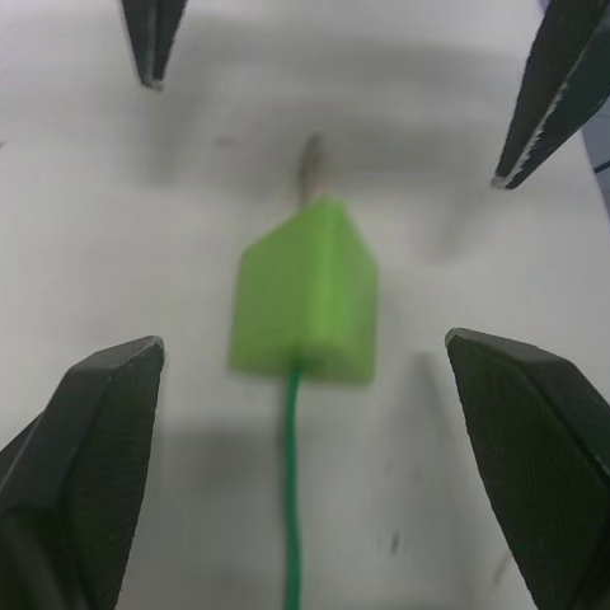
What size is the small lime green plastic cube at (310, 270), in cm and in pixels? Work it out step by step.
Real size ≈ 3.5 cm
Opposite edges: (301, 369), (317, 202)
Apparent size = √((317 − 301)² + (369 − 202)²) = 168 px
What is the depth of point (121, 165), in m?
0.134
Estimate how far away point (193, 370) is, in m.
0.110
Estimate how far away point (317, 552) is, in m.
0.097
